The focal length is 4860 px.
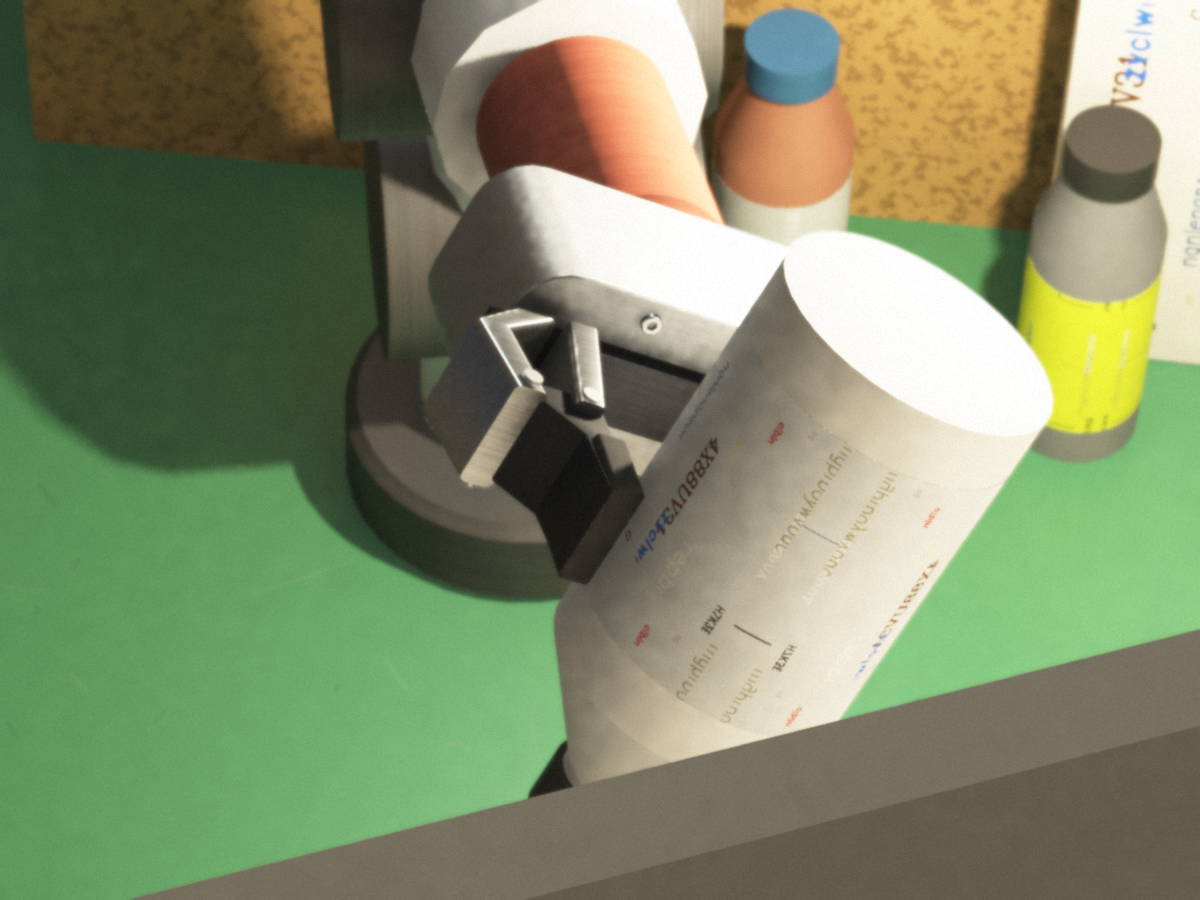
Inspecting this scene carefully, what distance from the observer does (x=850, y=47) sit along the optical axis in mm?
1595

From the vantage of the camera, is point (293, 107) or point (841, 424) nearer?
point (841, 424)

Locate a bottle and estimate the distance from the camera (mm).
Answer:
(794, 511), 1007 mm

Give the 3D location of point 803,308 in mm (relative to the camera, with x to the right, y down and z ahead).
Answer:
(42, -29, 1002)

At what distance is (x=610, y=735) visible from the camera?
104.5 centimetres

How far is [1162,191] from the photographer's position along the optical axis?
1.55 m

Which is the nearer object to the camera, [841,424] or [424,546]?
[841,424]

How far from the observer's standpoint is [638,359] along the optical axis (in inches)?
42.93

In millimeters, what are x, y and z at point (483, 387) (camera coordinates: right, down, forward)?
(-25, -14, 1053)

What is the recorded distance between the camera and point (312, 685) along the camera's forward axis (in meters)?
1.51

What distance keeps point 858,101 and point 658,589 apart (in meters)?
0.61

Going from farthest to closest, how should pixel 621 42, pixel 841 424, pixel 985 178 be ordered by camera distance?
pixel 985 178 → pixel 621 42 → pixel 841 424

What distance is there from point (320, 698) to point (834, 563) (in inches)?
20.45

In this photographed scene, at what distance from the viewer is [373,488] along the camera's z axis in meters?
1.53

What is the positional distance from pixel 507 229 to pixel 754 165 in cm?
45.3

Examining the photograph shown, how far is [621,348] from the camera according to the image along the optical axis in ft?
3.58

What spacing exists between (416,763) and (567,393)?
1.494ft

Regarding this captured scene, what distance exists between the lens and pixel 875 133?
5.328ft
